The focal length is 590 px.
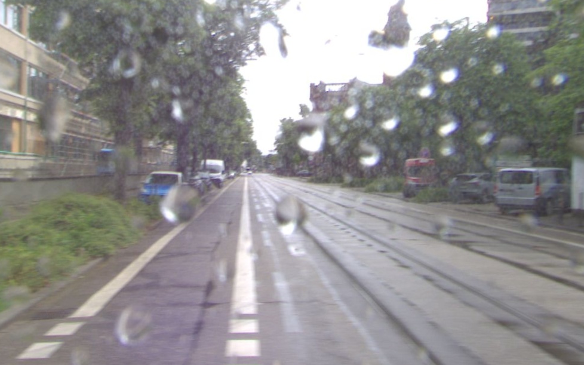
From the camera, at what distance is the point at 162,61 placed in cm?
1455

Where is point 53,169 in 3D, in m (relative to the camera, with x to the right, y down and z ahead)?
(-9.18, -0.47, 21.72)

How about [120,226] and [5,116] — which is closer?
[120,226]

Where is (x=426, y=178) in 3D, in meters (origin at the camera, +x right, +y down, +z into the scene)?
(8.41, -0.23, 38.45)

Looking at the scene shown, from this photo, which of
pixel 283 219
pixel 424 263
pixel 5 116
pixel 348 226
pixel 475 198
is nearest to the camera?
pixel 424 263

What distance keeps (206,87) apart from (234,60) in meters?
1.96

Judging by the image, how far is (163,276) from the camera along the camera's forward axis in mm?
8274

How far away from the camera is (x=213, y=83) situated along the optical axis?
94.0ft

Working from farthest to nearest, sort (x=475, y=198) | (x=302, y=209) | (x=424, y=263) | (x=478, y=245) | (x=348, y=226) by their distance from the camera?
(x=475, y=198)
(x=302, y=209)
(x=348, y=226)
(x=478, y=245)
(x=424, y=263)

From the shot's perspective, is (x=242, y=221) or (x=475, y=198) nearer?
(x=242, y=221)

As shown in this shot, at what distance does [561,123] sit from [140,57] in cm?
3595

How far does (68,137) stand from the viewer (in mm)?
49641

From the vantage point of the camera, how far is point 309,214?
21.1m

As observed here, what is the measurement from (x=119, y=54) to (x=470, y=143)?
2287 centimetres

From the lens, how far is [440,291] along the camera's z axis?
7.73 meters

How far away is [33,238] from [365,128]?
5921cm

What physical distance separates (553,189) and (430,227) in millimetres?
9817

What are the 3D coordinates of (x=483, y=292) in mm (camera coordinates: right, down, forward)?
(2408, 1350, 7795)

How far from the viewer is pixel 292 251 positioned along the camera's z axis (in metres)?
11.0

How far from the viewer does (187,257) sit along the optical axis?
10.1 m

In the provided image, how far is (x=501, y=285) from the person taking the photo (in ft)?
27.6

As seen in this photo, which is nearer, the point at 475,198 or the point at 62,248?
the point at 62,248

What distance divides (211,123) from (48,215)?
37.6 meters
